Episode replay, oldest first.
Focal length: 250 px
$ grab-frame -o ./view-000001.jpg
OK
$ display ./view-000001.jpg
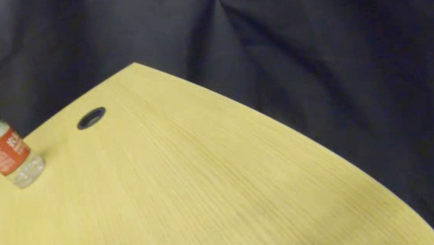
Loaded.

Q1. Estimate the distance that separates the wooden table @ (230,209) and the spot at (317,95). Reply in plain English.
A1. approx 64.5 cm

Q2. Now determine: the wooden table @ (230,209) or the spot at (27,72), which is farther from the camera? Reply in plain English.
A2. Farther: the spot at (27,72)

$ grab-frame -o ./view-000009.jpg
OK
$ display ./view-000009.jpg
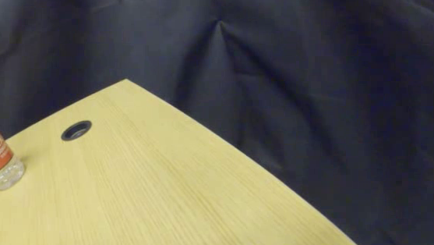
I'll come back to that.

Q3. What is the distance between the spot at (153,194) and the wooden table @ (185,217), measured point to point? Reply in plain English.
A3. They're about 4.6 cm apart.

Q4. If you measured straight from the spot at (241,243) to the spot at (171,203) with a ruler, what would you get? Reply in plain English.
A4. Just about 7.7 cm.

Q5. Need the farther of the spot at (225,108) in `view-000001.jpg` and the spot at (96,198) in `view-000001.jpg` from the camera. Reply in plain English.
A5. It's the spot at (225,108) in `view-000001.jpg`.

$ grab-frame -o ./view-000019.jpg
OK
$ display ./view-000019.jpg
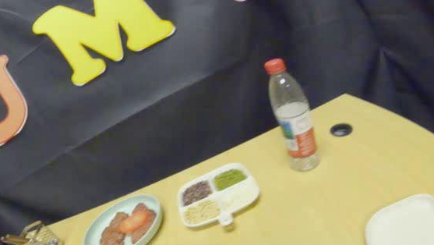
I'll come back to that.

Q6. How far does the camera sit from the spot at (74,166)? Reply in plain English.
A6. Its depth is about 70.1 cm.

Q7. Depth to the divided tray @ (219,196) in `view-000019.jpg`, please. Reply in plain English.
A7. Close to 49.1 cm.

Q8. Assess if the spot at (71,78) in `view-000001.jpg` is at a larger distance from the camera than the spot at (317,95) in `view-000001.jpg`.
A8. no

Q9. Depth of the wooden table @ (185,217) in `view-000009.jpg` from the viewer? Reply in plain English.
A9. Maybe 18.9 cm.

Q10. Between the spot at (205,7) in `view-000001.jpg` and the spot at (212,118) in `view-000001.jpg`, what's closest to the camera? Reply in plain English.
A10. the spot at (212,118) in `view-000001.jpg`

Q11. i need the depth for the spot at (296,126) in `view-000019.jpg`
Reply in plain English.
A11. 44.9 cm from the camera.

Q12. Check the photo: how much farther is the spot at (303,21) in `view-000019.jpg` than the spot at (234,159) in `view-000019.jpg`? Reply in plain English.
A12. My estimate is 11.7 cm.

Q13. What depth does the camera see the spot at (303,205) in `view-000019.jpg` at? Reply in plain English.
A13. Approximately 39.7 cm.

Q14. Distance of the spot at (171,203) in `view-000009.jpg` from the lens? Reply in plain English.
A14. Roughly 20.4 cm.

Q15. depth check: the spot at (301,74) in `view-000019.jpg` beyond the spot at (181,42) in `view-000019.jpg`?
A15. yes

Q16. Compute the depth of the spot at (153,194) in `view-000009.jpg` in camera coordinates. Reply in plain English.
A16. 21.8 cm.

